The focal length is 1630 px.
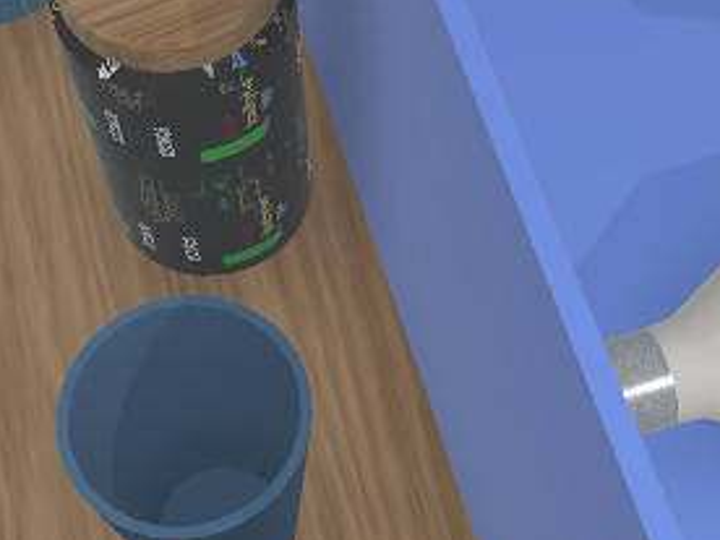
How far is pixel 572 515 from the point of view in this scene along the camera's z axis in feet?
1.178

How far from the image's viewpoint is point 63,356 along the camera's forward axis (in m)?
0.549

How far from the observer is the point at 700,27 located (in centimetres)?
59.5

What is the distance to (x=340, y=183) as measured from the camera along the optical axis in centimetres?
57.4

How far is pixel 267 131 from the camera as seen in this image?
48.3 cm

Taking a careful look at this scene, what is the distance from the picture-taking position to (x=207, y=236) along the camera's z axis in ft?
1.722

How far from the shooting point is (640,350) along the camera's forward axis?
481mm
